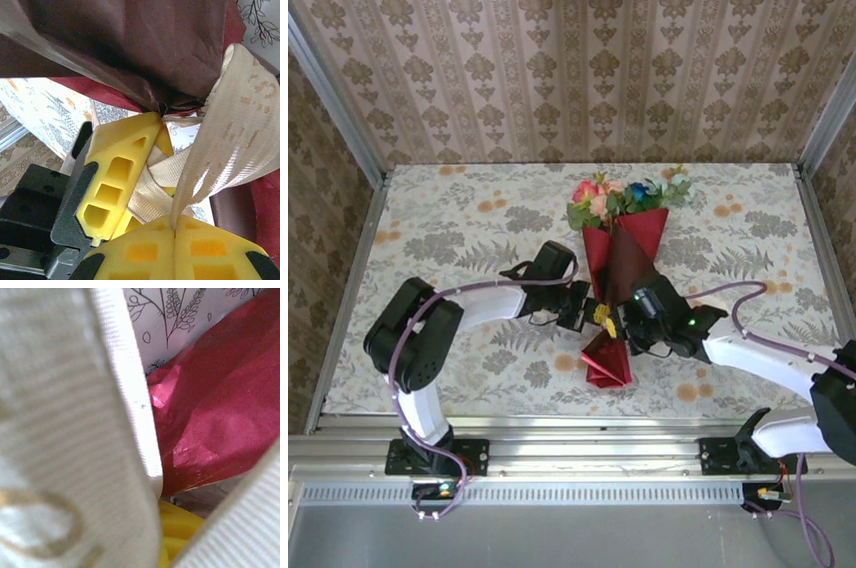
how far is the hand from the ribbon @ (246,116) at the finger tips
about 52 millimeters

